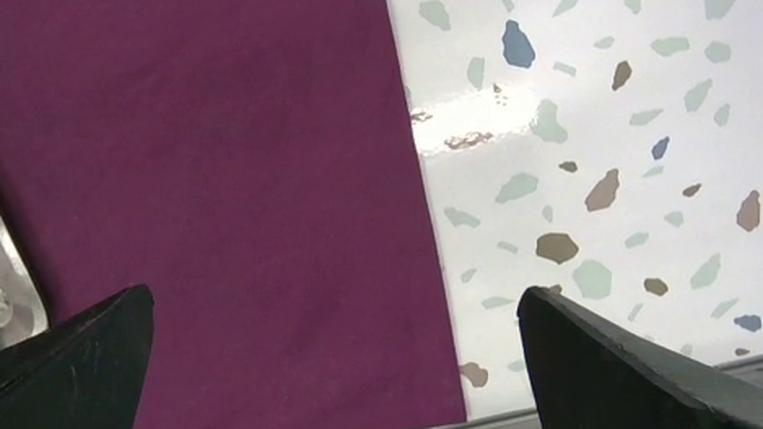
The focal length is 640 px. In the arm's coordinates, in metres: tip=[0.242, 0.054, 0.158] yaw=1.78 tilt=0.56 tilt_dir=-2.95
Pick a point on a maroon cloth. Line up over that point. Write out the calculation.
Maroon cloth: pixel (142, 12)
Going straight down, the gripper lands at: (334, 162)
Offset right in the image ~ -0.078 m
Offset up in the image ~ 0.064 m
Image right, in the arm's axes = (cos(yaw), sin(yaw)) = (cos(1.78), sin(1.78)) = (-0.208, 0.978)
Image up, in the arm's axes = (-sin(yaw), cos(yaw)) = (-0.978, -0.208)
Move = offset right * image right + offset up * image up = -0.078 * (-0.208, 0.978) + 0.064 * (-0.978, -0.208) = (-0.046, -0.090) m
Target = tip + move = (0.242, 0.054) + (-0.046, -0.090) = (0.196, -0.036) m
Length of the move = sqrt((-0.046)**2 + (-0.090)**2) = 0.101 m
Lined up before the move (within 0.02 m)? 0.101 >= 0.02, so no
